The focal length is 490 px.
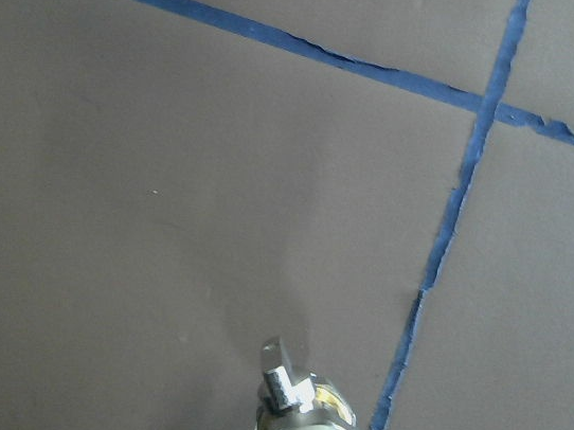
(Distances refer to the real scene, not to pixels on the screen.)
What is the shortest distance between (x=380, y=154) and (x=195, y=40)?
11.8cm

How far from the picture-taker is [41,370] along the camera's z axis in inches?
10.36

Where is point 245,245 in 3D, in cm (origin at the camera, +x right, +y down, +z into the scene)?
(-2.3, 1.6, 26.6)

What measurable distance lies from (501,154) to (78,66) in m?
0.234

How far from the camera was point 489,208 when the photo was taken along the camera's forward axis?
0.268 m

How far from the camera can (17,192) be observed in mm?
264

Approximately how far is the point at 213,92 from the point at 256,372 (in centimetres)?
15.3

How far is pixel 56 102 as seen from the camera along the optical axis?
0.265m

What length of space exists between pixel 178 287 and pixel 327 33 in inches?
6.28

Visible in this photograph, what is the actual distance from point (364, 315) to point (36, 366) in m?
0.179

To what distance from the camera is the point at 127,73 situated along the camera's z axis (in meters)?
0.266

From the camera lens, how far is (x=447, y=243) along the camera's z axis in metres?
0.267

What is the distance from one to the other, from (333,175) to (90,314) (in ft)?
0.494

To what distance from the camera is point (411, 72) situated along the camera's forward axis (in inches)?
10.55

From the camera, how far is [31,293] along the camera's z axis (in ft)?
0.866

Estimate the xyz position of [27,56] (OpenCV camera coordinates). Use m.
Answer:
(-0.141, -0.086, 0.265)

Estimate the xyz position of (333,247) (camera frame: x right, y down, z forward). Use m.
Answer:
(0.025, 0.017, 0.266)

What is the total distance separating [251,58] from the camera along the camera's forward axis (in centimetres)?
26.7
